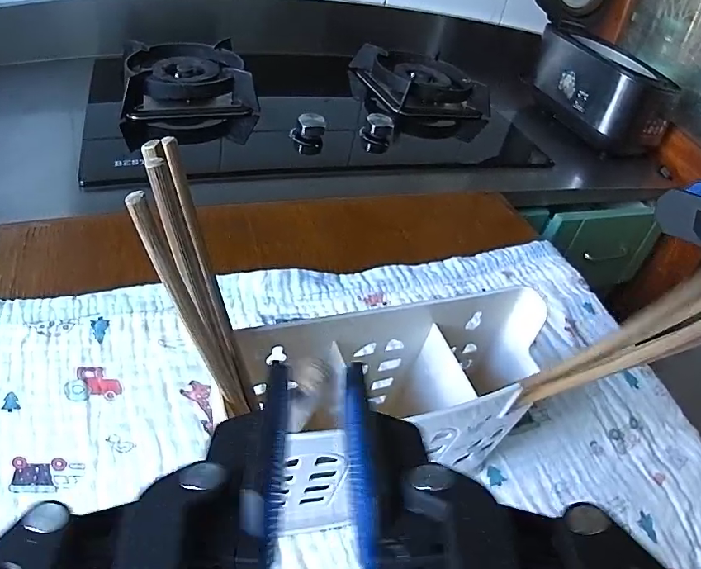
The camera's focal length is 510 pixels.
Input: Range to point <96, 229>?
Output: It's roughly 46.8cm from the lens.
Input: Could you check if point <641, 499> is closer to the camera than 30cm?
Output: No
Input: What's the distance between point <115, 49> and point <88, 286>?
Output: It comes to 63.6cm.
